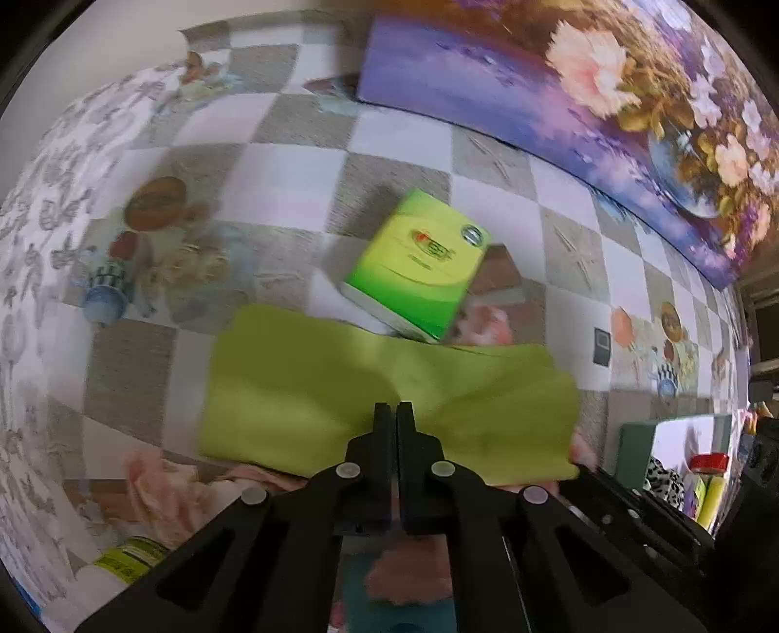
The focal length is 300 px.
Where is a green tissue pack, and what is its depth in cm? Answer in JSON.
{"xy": [412, 278], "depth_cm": 12.4}
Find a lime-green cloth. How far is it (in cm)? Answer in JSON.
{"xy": [296, 383], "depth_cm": 12.0}
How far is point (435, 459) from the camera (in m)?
0.09
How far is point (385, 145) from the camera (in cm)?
16.3
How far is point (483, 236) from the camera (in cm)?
13.6
